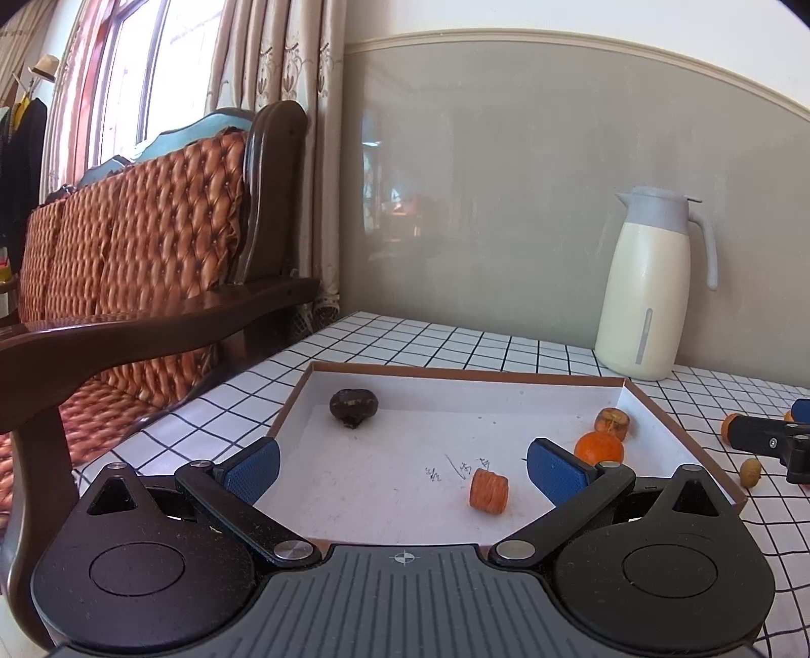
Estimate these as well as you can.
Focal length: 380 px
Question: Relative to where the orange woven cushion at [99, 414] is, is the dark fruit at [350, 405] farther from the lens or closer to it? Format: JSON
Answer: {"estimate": "closer"}

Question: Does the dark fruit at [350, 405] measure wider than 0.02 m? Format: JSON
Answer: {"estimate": true}

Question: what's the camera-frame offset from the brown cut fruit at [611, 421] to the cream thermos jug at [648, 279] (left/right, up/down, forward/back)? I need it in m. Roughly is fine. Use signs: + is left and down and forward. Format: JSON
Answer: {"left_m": -0.13, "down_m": -0.16, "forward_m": 0.11}

